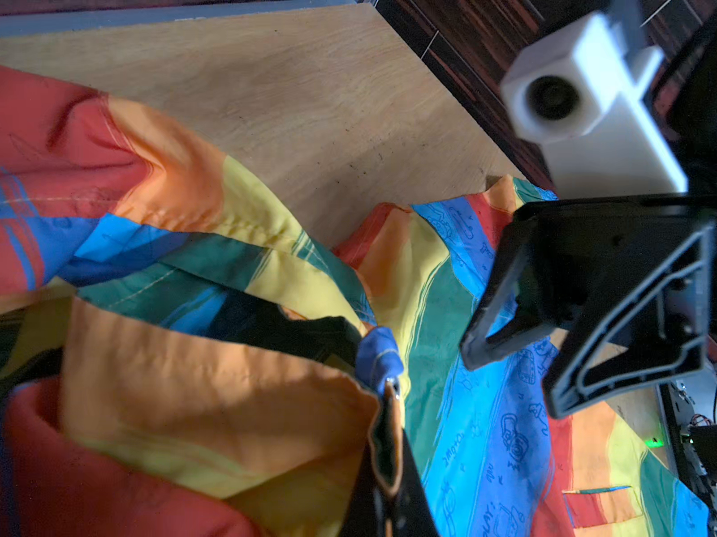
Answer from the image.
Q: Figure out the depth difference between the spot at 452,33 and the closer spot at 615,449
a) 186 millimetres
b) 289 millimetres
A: a
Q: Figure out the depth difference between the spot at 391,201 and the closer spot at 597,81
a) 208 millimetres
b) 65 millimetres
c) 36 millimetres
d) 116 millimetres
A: a
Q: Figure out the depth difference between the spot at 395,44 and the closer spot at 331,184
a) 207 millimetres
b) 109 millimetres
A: a
